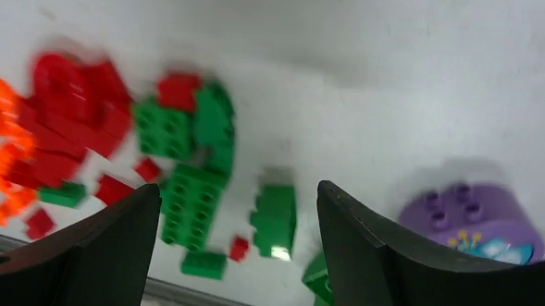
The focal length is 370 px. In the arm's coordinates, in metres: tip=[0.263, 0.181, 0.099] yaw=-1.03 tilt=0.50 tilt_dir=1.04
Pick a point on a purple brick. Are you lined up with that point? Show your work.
Purple brick: pixel (477, 218)
Spot straight below the gripper: (271, 126)
Error right in the image ≈ 0.108 m
Error up in the image ≈ -0.031 m
Image right, in the arm's axes = (cos(yaw), sin(yaw)) = (cos(-1.03), sin(-1.03)) = (0.515, -0.857)
Image up, in the arm's axes = (-sin(yaw), cos(yaw)) = (0.857, 0.515)
Move = error right × image right + error up × image up = 0.108 × (0.515, -0.857) + (-0.031) × (0.857, 0.515) = (0.029, -0.109) m
New position = tip + move = (0.263, 0.181) + (0.029, -0.109) = (0.292, 0.072) m
Distance to move = √(0.029² + (-0.109)²) = 0.113 m
Lined up (within 0.02 m)? 0.113 ≥ 0.02, so no
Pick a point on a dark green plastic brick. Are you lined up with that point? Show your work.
Dark green plastic brick: pixel (208, 264)
Spot straight below the gripper: (271, 126)
Error right in the image ≈ -0.044 m
Error up in the image ≈ -0.111 m
Image right, in the arm's axes = (cos(yaw), sin(yaw)) = (cos(-1.03), sin(-1.03)) = (0.515, -0.857)
Image up, in the arm's axes = (-sin(yaw), cos(yaw)) = (0.857, 0.515)
Move = error right × image right + error up × image up = -0.044 × (0.515, -0.857) + (-0.111) × (0.857, 0.515) = (-0.118, -0.019) m
New position = tip + move = (0.263, 0.181) + (-0.118, -0.019) = (0.145, 0.162) m
Distance to move = √((-0.118)² + (-0.019)²) = 0.120 m
Lined up (within 0.02 m)? 0.120 ≥ 0.02, so no
